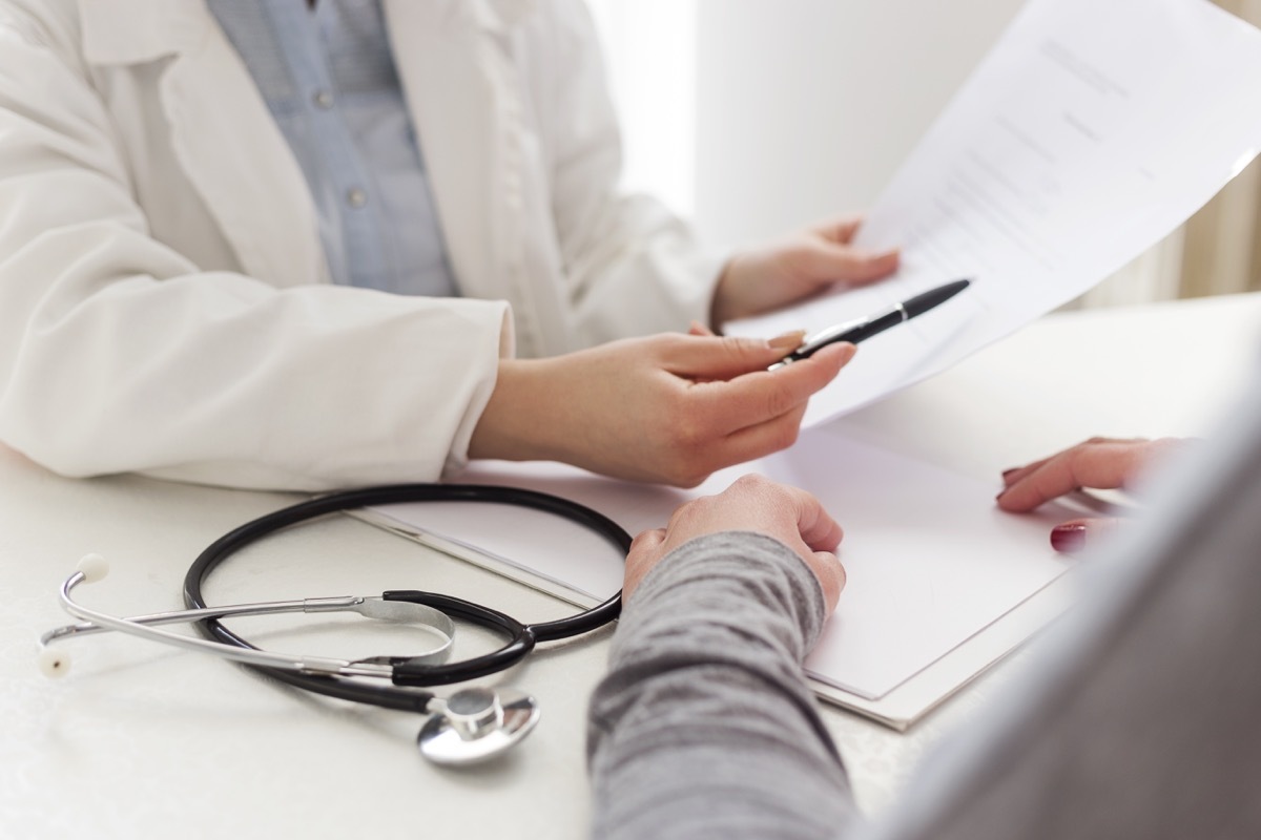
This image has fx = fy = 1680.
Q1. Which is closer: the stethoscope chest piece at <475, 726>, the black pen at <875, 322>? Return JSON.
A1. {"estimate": "stethoscope chest piece"}

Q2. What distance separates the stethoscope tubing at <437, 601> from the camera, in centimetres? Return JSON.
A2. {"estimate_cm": 66.2}

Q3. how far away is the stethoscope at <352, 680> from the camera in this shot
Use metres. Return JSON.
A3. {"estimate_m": 0.611}

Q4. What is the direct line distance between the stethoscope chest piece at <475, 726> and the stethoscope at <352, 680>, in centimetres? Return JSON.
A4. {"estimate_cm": 5.4}

